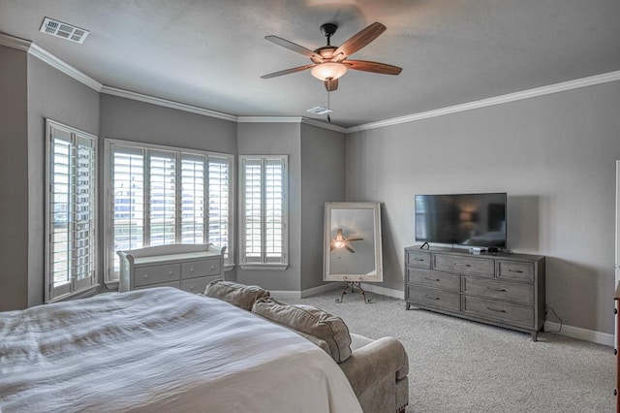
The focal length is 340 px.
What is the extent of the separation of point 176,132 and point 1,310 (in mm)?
2769

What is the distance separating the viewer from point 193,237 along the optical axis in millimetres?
4820

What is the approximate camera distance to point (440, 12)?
243 centimetres

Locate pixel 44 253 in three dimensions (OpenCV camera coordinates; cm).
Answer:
(-246, 43, 316)

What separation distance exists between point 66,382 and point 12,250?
2.29 meters

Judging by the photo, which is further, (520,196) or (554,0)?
(520,196)

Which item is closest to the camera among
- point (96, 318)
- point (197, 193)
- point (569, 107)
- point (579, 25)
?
point (96, 318)

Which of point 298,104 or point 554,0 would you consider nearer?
point 554,0

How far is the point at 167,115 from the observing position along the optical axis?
15.2 ft

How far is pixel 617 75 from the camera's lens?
352 centimetres

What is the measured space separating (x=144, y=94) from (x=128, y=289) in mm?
2390

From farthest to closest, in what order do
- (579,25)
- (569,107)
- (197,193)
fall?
(197,193), (569,107), (579,25)

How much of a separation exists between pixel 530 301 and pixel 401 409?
2.36m

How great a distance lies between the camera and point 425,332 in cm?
394

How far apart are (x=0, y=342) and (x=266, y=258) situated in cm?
378

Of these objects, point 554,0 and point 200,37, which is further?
point 200,37

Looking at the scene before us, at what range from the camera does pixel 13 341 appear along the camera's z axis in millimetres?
1675

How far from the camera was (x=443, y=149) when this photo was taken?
4949 millimetres

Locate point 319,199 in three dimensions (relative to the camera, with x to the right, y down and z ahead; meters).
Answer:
(0.15, -0.12, 5.73)

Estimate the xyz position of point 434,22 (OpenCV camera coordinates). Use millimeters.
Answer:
(936, -1380, 2574)

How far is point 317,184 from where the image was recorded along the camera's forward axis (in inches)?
224

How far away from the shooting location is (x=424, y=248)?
15.5ft

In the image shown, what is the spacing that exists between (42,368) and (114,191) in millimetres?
3124
